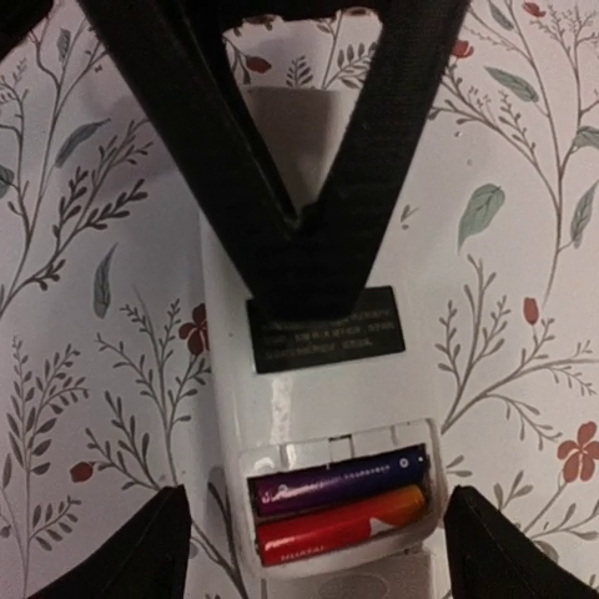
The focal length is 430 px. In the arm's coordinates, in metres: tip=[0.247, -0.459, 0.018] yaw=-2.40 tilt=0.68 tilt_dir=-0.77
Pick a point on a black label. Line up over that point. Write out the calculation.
Black label: at (286, 346)
Where the gripper would land: (318, 513)
Gap right in the picture ~ -0.007 m
Gap up in the picture ~ 0.041 m
Picture right, in the arm's axes = (cos(yaw), sin(yaw)) = (cos(-2.40), sin(-2.40)) = (-0.737, -0.675)
Picture up, in the arm's axes = (-sin(yaw), cos(yaw)) = (0.675, -0.737)
Move = gap right * picture right + gap up * picture up = -0.007 * (-0.737, -0.675) + 0.041 * (0.675, -0.737) = (0.033, -0.025) m
New position = tip + move = (0.247, -0.459) + (0.033, -0.025) = (0.280, -0.484) m
Length of the move = sqrt(0.033**2 + (-0.025)**2) = 0.041 m
Lined up before the move (within 0.02 m)? 0.041 >= 0.02, so no
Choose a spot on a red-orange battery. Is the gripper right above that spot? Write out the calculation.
Red-orange battery: at (291, 539)
Where the gripper would land: (318, 513)
Gap right in the picture ~ -0.006 m
Gap up in the picture ~ -0.005 m
Picture right, in the arm's axes = (cos(yaw), sin(yaw)) = (cos(-2.40), sin(-2.40)) = (-0.737, -0.675)
Picture up, in the arm's axes = (-sin(yaw), cos(yaw)) = (0.675, -0.737)
Move = gap right * picture right + gap up * picture up = -0.006 * (-0.737, -0.675) + (-0.005) * (0.675, -0.737) = (0.001, 0.008) m
New position = tip + move = (0.247, -0.459) + (0.001, 0.008) = (0.248, -0.451) m
Length of the move = sqrt(0.001**2 + 0.008**2) = 0.008 m
Lined up (within 0.02 m)? 0.008 < 0.02, so yes
